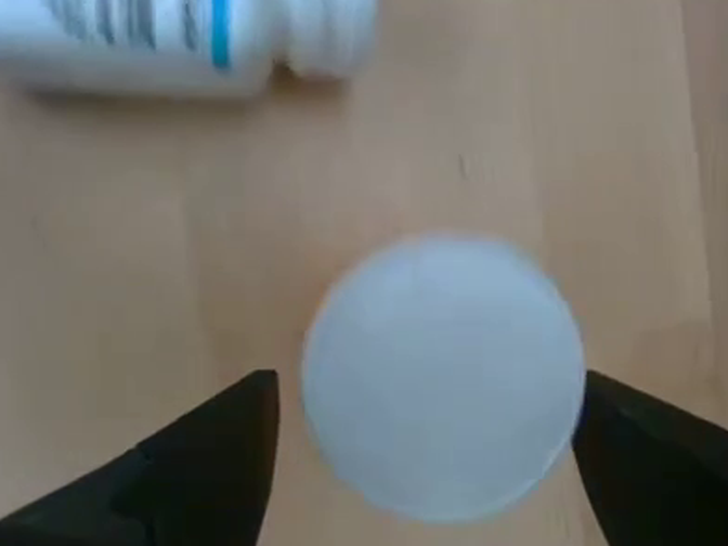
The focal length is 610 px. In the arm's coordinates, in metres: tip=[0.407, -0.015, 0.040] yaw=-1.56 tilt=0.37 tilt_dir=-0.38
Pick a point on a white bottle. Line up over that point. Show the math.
White bottle: pixel (184, 36)
Where the gripper would land: (418, 411)
Gap right in the picture ≈ -0.042 m
Gap up in the picture ≈ 0.068 m
Picture right, in the arm's axes = (cos(yaw), sin(yaw)) = (cos(-1.56), sin(-1.56)) = (0.011, -1.000)
Picture up, in the arm's axes = (-sin(yaw), cos(yaw)) = (1.000, 0.011)
Move = gap right × picture right + gap up × picture up = -0.042 × (0.011, -1.000) + 0.068 × (1.000, 0.011) = (0.068, 0.043) m
New position = tip + move = (0.407, -0.015) + (0.068, 0.043) = (0.475, 0.028) m
Length of the move = √(0.068² + 0.043²) = 0.080 m
Lined up to begin with (within 0.02 m)? 0.080 ≥ 0.02, so no
